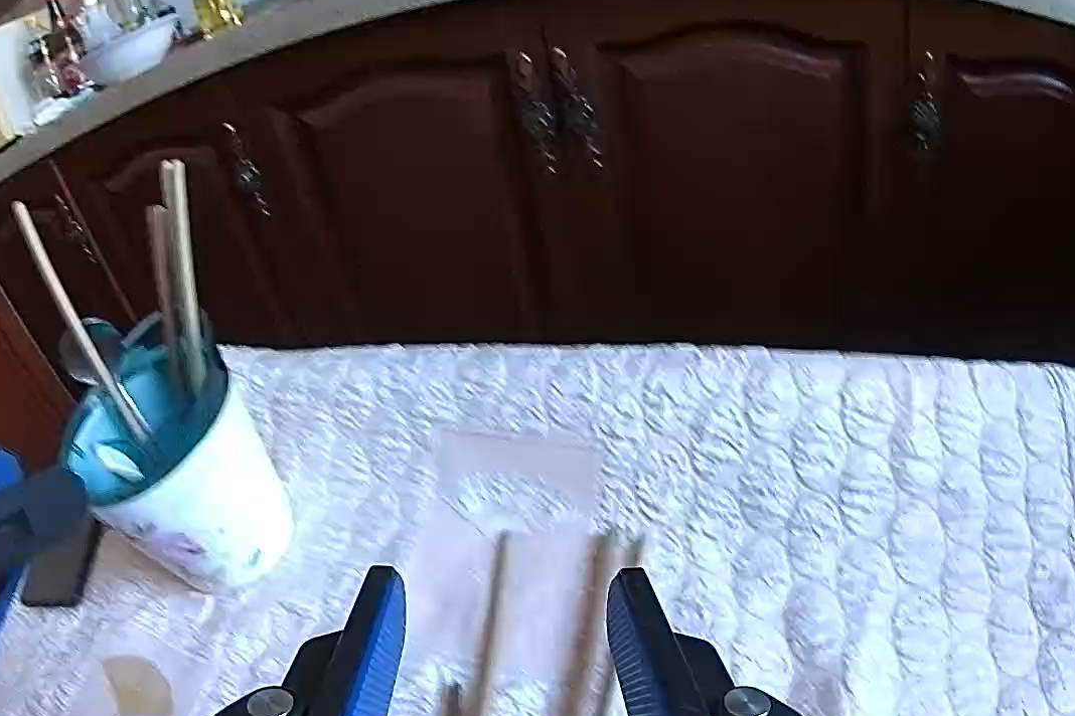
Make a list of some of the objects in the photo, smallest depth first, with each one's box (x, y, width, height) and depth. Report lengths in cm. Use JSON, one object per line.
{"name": "wooden chopstick", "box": [146, 204, 37, 185], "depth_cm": 28.5}
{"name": "metal spoon", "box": [57, 317, 66, 69], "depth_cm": 31.6}
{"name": "wooden chopstick", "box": [12, 200, 139, 245], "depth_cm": 33.6}
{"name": "white bowl", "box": [82, 14, 96, 72], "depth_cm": 67.9}

